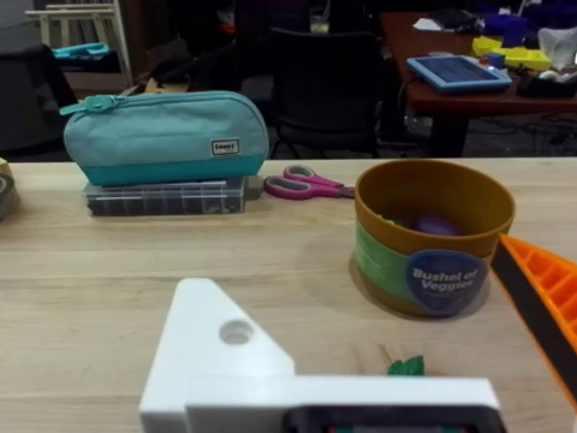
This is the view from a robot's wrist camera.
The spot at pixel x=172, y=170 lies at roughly 54 centimetres from the camera.
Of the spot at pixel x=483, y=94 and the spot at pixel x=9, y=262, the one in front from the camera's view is the spot at pixel x=9, y=262.
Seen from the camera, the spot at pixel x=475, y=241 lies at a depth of 34 centimetres.
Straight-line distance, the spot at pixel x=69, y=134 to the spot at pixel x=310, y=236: 31 centimetres.
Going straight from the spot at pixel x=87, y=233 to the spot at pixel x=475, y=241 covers 42 centimetres.
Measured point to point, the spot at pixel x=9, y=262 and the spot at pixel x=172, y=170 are 20 centimetres apart.
